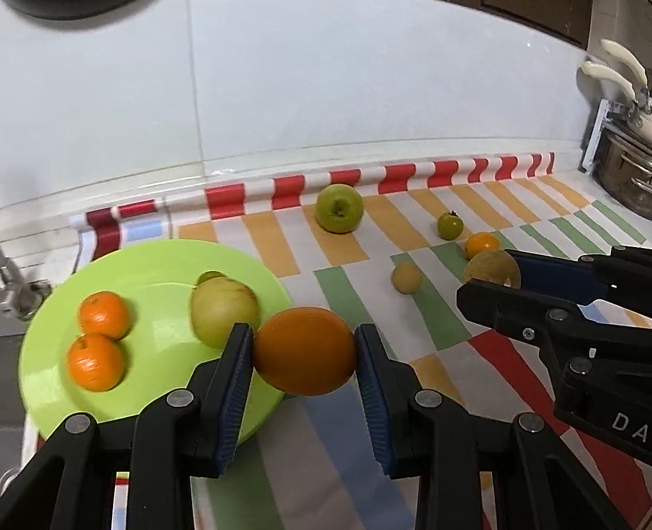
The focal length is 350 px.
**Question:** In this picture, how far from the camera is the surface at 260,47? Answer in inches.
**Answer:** Roughly 11.3 inches from the viewpoint.

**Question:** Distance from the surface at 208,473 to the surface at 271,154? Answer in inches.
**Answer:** Just about 13.7 inches.

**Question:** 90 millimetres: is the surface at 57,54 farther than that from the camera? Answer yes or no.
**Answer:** Yes

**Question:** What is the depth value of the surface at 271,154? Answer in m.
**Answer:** I'd say 0.369 metres.

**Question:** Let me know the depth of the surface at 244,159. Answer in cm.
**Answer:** About 36.1 centimetres from the camera.

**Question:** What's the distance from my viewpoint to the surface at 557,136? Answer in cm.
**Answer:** I'd estimate 52.0 centimetres.

